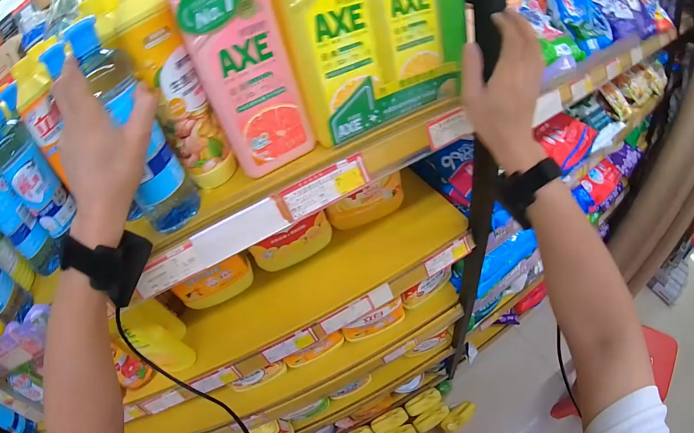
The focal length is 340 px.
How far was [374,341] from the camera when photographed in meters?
0.72

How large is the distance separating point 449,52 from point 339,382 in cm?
72.5

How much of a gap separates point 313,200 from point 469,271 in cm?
46.3

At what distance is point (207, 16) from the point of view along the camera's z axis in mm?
222

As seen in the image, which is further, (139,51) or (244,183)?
(244,183)

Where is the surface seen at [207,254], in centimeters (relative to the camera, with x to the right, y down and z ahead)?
(-14.3, 4.1, 32.5)

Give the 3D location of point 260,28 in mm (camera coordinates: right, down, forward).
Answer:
(-76, -160, 249)

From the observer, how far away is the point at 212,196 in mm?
345

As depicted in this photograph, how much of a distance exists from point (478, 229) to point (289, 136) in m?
0.40

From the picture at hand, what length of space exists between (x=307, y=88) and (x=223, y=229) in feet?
0.53

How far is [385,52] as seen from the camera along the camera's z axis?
30.0 centimetres

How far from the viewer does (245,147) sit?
0.31m

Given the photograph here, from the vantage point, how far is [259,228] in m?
0.33

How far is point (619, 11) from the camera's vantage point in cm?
50.6

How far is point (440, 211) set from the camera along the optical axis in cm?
60.4

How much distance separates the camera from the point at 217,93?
268 mm

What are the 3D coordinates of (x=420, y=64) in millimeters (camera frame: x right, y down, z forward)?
(78, -161, 326)

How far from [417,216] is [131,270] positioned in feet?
1.58

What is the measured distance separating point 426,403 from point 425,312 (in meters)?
0.69
